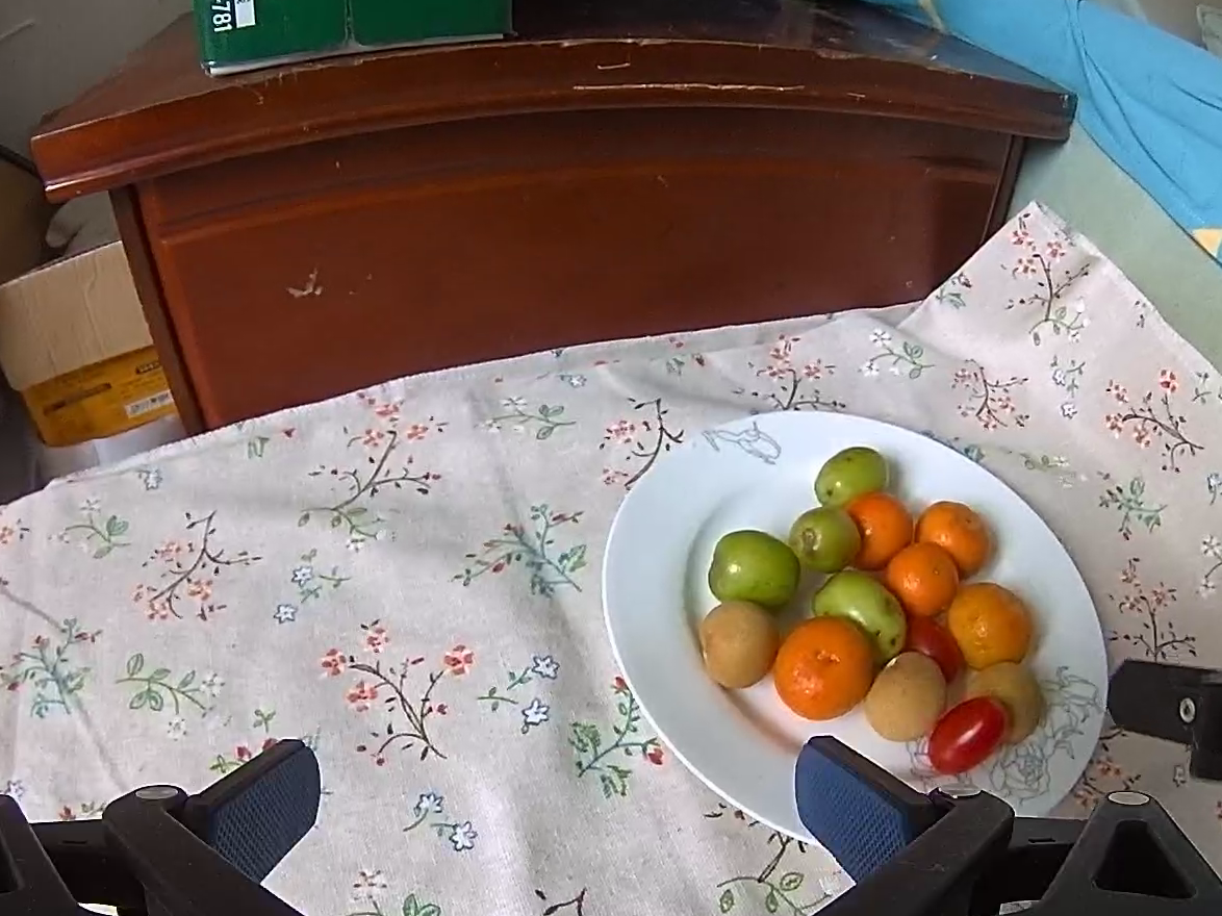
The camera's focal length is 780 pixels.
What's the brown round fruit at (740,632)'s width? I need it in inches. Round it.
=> 1 in
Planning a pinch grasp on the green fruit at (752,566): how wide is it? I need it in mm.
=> 32 mm
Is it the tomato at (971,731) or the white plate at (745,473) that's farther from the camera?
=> the white plate
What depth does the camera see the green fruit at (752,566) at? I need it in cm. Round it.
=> 26 cm
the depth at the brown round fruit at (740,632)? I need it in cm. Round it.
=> 25 cm
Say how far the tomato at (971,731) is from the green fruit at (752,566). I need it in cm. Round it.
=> 9 cm
